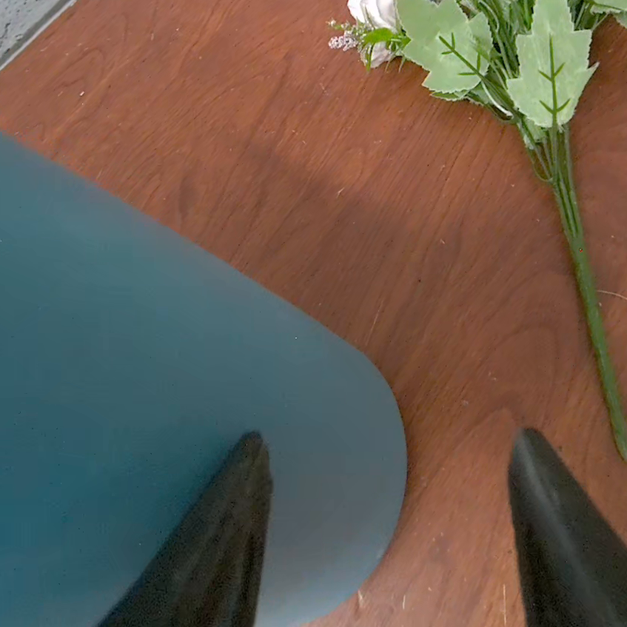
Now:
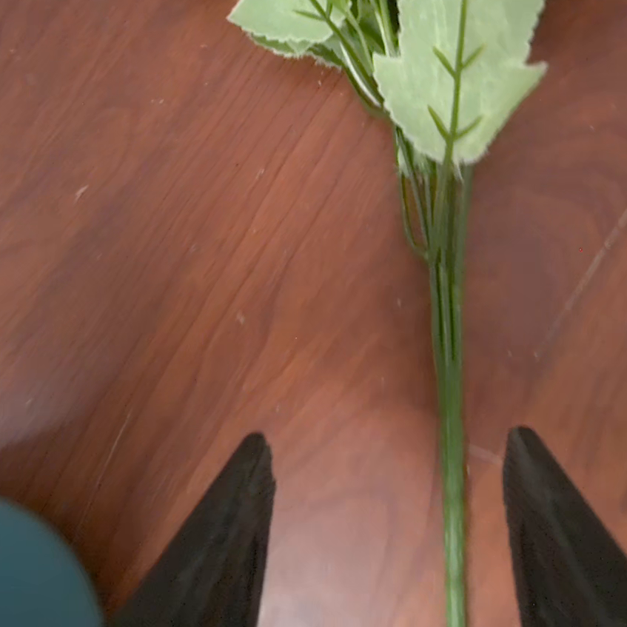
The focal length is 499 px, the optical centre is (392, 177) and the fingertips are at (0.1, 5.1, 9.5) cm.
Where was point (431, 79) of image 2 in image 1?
[538, 86]
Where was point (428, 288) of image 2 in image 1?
[555, 200]
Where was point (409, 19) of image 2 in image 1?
[523, 58]
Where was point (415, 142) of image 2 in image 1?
[535, 121]
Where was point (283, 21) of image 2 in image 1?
[452, 81]
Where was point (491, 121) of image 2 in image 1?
[574, 99]
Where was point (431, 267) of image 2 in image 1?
[555, 187]
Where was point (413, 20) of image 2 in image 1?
[525, 59]
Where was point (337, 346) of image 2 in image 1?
[503, 247]
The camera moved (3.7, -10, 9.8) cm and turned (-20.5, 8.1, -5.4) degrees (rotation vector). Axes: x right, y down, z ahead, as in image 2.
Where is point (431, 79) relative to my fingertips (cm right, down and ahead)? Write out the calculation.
In image 1: (538, 86)
Lens distortion: small
With the camera's turn undone = (538, 86) rotated by (20.5, -8.1, 5.4) degrees = (495, -100)
Shift in y = -100 - 79 = -179 px
Pixels from centre = -100 - 177 = -277 px
Depth = (focal length · move down - pixels from centre · move ahead) / shift = (499 · (-10) - (-277) · 9.8) / (-179) = (-4990 - (-2714.6)) / (-179) = -2275.4 / (-179) = 12.7 cm
Right of the camera ≈ 1.0 cm
Down from the camera ≈ -2.3 cm
From the fingertips = (right, down, depth) - fingertips = (1.0, -2.3, 12.7) - (0.1, 5.1, 9.5) = (0.9, -7.4, 3.2) cm
If I closed now, would that point be between the fingertips? no
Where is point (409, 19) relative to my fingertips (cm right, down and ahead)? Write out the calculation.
In image 1: (523, 58)
Lens distortion: small
With the camera's turn undone = (523, 58) rotated by (20.5, -8.1, 5.4) degrees = (485, -138)
Shift in y = -138 - 19 = -157 px
Pixels from centre = -138 - 177 = -315 px
Depth = (focal length · move down - pixels from centre · move ahead) / shift = (499 · (-10) - (-315) · 9.8) / (-157) = (-4990 - (-3087)) / (-157) = -1903 / (-157) = 12.1 cm
Right of the camera ≈ 0.4 cm
Down from the camera ≈ -3.6 cm
From the fingertips = (right, down, depth) - fingertips = (0.4, -3.6, 12.1) - (0.1, 5.1, 9.5) = (0.3, -8.7, 2.6) cm
If I closed now, would that point be between the fingertips? no
